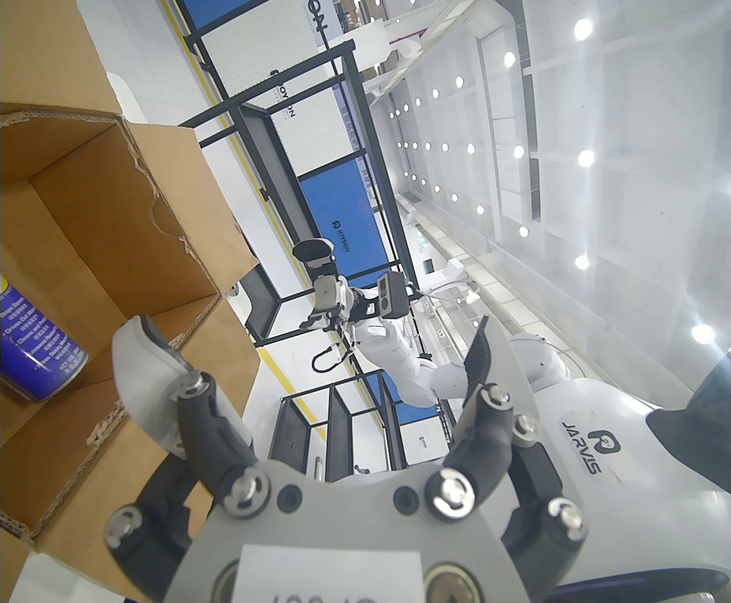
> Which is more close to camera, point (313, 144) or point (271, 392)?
The nearer one is point (271, 392).
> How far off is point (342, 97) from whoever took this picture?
Roughly 2.50 m.
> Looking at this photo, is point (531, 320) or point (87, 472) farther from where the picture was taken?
Point (531, 320).
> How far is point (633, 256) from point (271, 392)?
Just about 4.56 m.
